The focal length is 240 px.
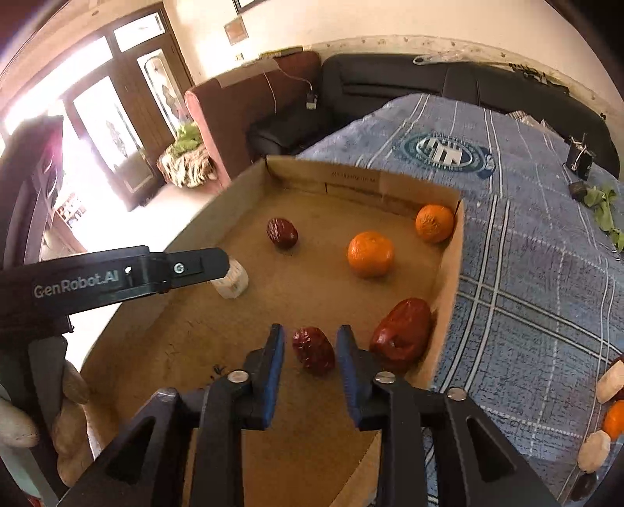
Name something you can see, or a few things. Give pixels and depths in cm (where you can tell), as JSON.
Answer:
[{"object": "orange", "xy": [616, 419]}, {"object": "larger red date", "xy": [402, 335], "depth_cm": 11.6}, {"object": "shallow cardboard box", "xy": [449, 288], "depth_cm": 12.3}, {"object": "wrinkled dark red date", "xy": [314, 348], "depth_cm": 12.8}]

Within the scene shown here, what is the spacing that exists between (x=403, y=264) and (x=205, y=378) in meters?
0.16

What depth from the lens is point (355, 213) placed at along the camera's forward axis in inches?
8.11

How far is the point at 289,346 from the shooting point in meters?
0.15

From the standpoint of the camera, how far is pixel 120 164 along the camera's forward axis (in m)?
2.03

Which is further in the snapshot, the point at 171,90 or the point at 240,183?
the point at 171,90

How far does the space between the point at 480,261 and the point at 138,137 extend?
130.92 inches

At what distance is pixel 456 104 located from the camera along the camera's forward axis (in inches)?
14.83

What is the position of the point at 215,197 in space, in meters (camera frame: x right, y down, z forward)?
(-0.088, -0.068, 0.207)

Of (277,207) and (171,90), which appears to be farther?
(171,90)

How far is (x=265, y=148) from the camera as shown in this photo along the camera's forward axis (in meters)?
1.23

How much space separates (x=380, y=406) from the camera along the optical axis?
68 millimetres

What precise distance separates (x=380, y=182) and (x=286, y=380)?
0.554 ft

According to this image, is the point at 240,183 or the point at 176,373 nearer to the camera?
the point at 176,373

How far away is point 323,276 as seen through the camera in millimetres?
174

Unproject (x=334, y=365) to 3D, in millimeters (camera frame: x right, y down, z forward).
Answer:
(16, 57, 133)

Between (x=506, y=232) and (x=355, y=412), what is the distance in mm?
206

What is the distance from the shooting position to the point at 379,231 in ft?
0.62
